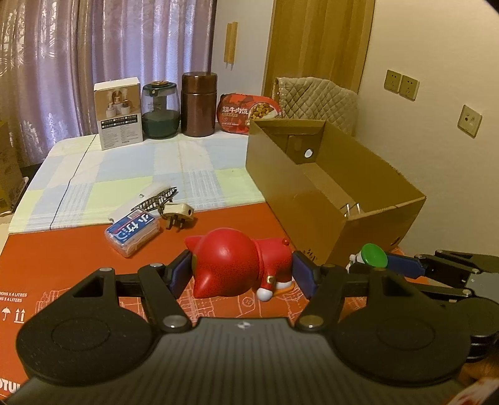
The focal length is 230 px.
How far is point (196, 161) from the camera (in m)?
0.584
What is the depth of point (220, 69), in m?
1.199
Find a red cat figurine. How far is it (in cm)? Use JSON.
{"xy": [231, 263], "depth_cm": 12.5}
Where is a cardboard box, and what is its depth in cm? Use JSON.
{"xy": [307, 193], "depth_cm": 32.4}
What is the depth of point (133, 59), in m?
1.166
